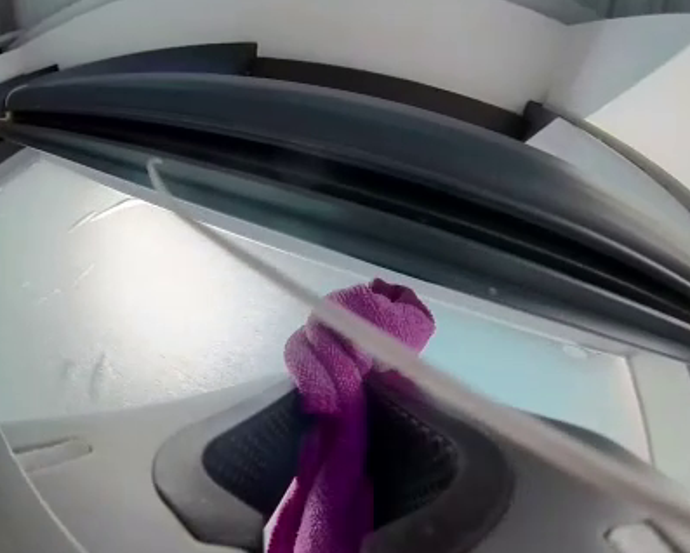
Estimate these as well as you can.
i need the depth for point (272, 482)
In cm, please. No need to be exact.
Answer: 9
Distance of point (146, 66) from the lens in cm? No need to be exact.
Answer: 38
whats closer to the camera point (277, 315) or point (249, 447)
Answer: point (249, 447)
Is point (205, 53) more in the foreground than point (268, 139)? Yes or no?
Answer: No
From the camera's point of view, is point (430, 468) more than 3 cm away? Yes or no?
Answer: Yes
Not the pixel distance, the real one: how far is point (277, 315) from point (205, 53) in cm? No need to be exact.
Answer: 78
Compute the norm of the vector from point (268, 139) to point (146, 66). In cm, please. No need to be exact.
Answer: 59
